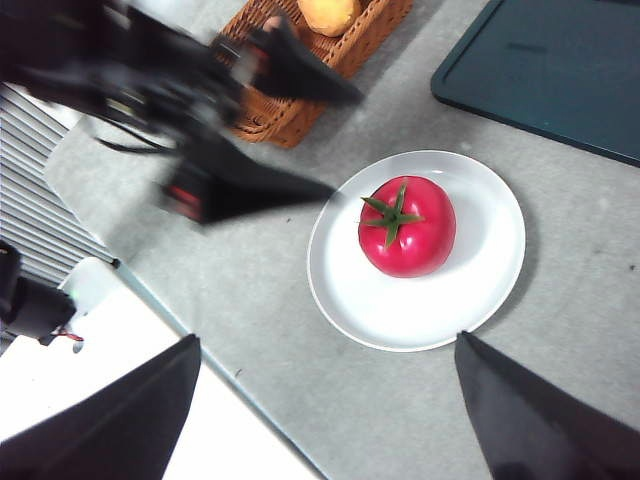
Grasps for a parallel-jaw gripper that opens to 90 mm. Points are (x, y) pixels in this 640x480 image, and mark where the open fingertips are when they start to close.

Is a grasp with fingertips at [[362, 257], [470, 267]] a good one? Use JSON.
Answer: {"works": false, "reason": "slips"}

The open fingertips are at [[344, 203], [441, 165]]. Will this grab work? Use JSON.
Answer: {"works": false, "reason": "slips"}

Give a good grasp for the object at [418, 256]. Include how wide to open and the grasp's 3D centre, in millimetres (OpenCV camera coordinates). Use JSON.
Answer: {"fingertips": [[361, 258], [456, 199]], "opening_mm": 90, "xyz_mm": [65, -8, 369]}

